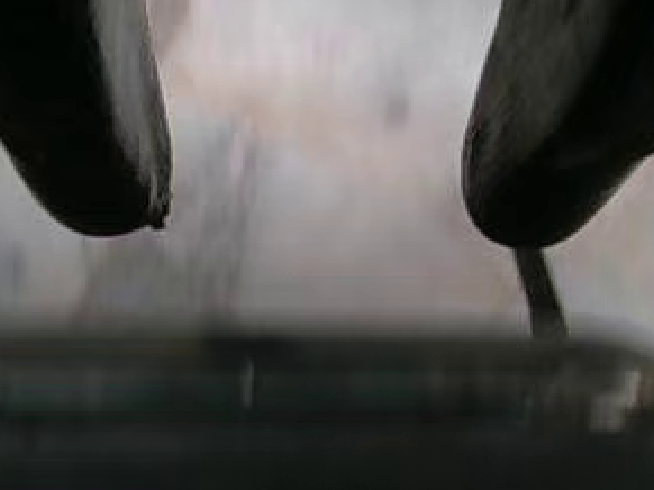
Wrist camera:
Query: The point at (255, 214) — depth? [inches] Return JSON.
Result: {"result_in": 25.8}
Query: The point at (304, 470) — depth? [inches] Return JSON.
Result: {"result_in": 9.2}
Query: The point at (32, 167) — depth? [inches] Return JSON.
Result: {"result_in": 3.3}
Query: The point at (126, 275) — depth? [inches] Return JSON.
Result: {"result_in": 25.7}
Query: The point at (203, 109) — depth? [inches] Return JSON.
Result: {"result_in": 25.1}
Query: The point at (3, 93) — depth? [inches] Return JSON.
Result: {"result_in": 2.7}
